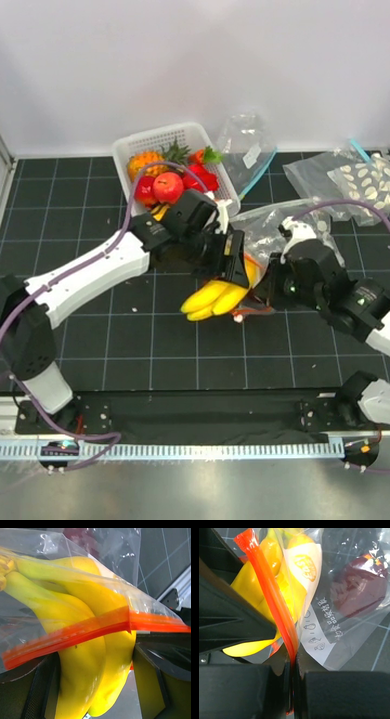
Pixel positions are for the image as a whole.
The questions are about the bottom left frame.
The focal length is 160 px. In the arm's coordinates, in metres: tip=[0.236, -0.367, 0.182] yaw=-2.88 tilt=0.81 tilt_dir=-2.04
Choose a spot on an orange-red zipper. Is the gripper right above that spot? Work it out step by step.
Orange-red zipper: at (73, 634)
Where the gripper would land: (98, 646)
Offset right in the image ≈ -0.035 m
Offset up in the image ≈ 0.026 m
Image right, in the arm's axes = (cos(yaw), sin(yaw)) = (cos(-2.88), sin(-2.88)) = (-0.966, -0.259)
Image up, in the arm's axes = (-sin(yaw), cos(yaw)) = (0.259, -0.966)
Move = offset right × image right + offset up × image up = -0.035 × (-0.966, -0.259) + 0.026 × (0.259, -0.966) = (0.041, -0.016) m
Target = tip + move = (0.236, -0.367) + (0.041, -0.016) = (0.277, -0.383) m
Length of the move = √(0.041² + (-0.016)²) = 0.044 m
Lined up (within 0.02 m)? 0.044 ≥ 0.02, so no
